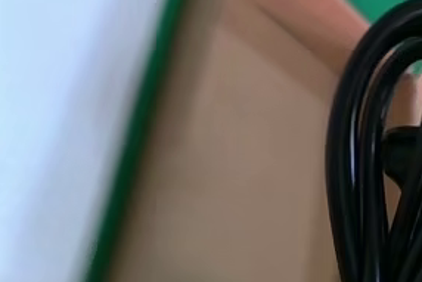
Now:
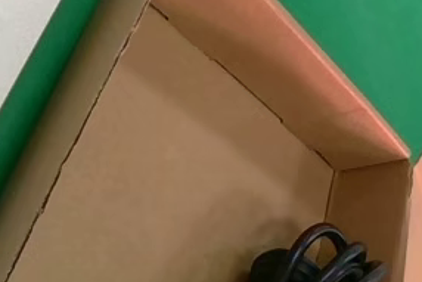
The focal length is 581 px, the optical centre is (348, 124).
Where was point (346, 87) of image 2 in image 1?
[360, 23]
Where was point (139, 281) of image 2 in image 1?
[236, 159]
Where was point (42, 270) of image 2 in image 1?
[181, 148]
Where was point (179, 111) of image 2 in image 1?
[246, 48]
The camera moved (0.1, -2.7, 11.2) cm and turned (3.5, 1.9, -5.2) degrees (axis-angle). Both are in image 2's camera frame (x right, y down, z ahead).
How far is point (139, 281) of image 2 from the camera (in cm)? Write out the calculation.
Same point in image 1: (236, 159)
Lens distortion: small
Without the rotation = (236, 159) rotated by (-3.5, -1.9, 5.2) degrees = (211, 184)
Parallax in y = 184 - 281 = -97 px
Pixels from centre = 184 - 124 = 60 px
Depth = (focal length * move down - pixels from centre * move ahead) / parallax = (581 * (-2.7) - 60 * 11.2) / (-97) = (-1568.7 - 672) / (-97) = -2240.7 / (-97) = 23.1 cm
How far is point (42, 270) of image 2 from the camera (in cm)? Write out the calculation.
Same point in image 1: (181, 148)
Lens distortion: small
Without the rotation = (181, 148) rotated by (-3.5, -1.9, 5.2) degrees = (156, 168)
Parallax in x = 156 - 42 = 114 px
Pixels from centre = 156 - 348 = -192 px
Depth = (focal length * move right - pixels from centre * move ahead) / parallax = (581 * 0.1 - (-192) * 11.2) / 114 = (58.1 - (-2150.4)) / 114 = 2208.5 / 114 = 19.4 cm
